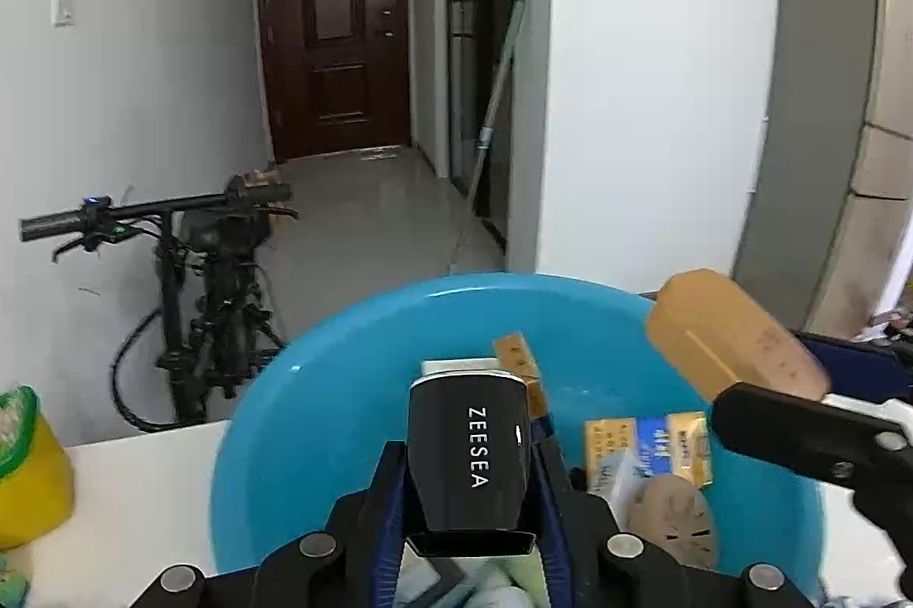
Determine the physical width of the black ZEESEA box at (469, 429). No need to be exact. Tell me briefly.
3 cm or so.
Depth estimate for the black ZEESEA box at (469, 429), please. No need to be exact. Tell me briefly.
Approximately 11 cm.
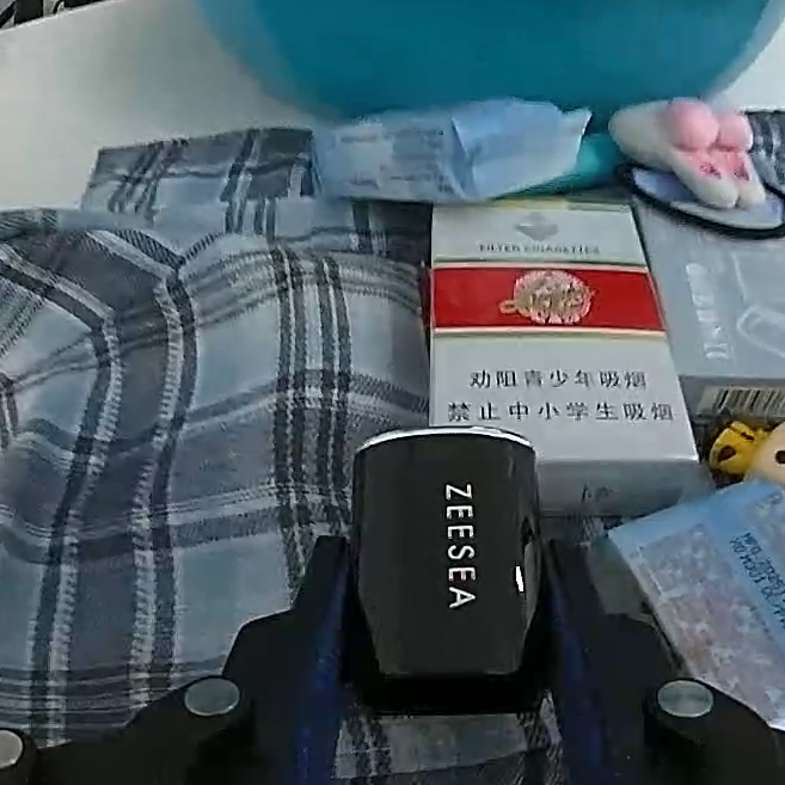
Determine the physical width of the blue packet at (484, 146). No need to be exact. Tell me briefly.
2 cm or so.
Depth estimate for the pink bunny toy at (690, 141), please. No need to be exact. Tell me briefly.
Approximately 20 cm.
